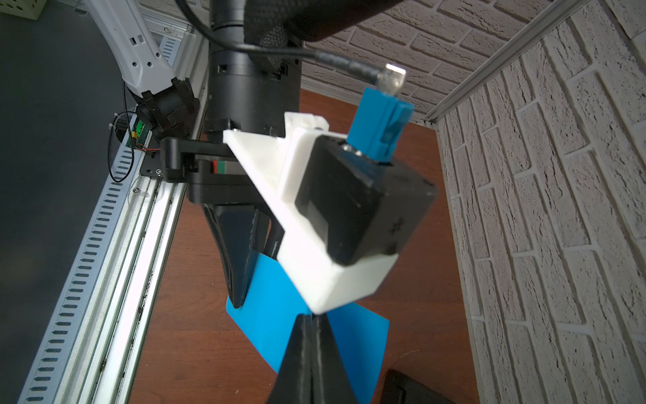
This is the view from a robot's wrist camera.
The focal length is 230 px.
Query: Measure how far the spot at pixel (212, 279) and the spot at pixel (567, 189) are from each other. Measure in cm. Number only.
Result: 72.5
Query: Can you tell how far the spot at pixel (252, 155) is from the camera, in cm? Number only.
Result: 10.6
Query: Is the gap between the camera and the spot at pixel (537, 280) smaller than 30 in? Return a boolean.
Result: True
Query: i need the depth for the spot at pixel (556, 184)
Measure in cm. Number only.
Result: 47.5
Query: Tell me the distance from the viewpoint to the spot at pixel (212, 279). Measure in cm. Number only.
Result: 42.7
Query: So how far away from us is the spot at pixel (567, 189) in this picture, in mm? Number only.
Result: 458
